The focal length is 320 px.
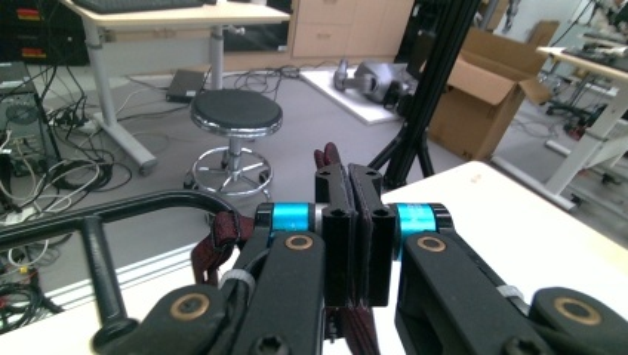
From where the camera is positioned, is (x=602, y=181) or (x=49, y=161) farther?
(x=602, y=181)

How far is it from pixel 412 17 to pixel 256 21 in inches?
99.66

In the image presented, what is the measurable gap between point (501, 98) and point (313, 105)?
115.7 cm

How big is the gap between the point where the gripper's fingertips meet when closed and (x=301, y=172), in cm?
149.8

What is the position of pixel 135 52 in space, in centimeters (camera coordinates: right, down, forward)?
(-81.1, -57.0, 145.0)

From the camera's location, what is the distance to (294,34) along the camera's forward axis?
2.635 metres

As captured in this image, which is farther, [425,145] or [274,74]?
[274,74]

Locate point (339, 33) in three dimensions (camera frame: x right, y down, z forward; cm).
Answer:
(23.0, -129.8, 287.8)

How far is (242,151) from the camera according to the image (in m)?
1.419

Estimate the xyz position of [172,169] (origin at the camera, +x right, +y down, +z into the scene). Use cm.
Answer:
(-63.7, -3.8, 144.3)

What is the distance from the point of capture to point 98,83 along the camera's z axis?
4.545 feet

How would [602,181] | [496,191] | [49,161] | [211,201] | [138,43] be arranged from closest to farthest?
[211,201], [496,191], [49,161], [138,43], [602,181]

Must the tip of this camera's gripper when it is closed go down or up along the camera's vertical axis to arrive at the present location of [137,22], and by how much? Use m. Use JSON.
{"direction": "up", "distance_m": 0.490}

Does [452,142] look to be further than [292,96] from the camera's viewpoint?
No

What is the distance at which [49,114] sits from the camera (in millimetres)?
1528

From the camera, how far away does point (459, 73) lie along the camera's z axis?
1.814m

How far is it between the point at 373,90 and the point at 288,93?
2.053 ft

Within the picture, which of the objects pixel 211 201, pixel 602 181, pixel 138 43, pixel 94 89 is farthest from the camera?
pixel 602 181

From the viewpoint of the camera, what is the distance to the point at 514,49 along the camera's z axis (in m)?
1.865

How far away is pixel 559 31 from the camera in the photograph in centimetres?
410.0

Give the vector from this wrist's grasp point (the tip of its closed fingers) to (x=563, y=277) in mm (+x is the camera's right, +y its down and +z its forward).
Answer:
(308, 120, 293)

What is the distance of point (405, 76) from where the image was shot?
3.060 meters

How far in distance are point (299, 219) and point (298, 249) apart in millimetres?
18

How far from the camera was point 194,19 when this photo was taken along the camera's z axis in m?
1.119

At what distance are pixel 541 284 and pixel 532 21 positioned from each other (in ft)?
14.576

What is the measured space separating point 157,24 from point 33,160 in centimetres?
73.4

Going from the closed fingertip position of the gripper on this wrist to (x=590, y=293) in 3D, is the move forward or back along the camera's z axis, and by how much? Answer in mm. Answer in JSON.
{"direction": "forward", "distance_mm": 280}
